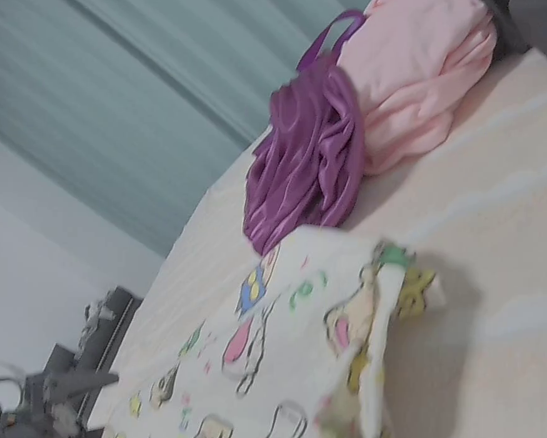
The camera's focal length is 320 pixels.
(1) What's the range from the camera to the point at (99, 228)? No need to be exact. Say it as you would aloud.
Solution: two hundred seventy-one centimetres
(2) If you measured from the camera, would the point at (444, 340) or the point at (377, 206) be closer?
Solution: the point at (444, 340)
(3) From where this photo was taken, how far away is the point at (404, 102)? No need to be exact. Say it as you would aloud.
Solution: twenty-three centimetres
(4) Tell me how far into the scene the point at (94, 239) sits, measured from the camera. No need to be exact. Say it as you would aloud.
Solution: two hundred sixty-six centimetres
